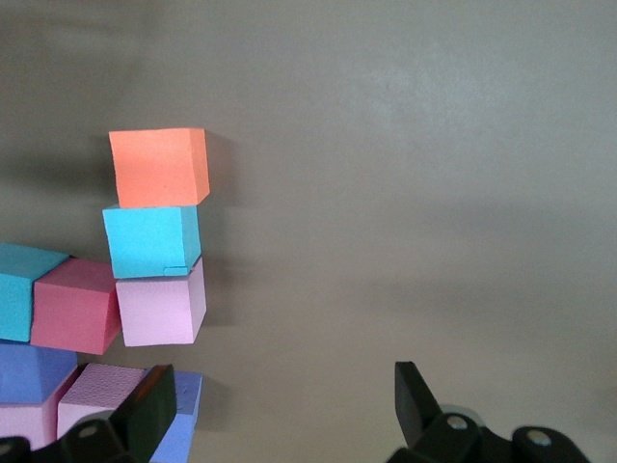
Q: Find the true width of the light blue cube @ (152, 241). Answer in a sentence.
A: From the image, the width of the light blue cube @ (152, 241) is estimated at 7.5 centimeters.
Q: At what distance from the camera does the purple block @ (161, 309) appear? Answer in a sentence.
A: In camera coordinates, the purple block @ (161, 309) has a depth of 31.4 centimeters.
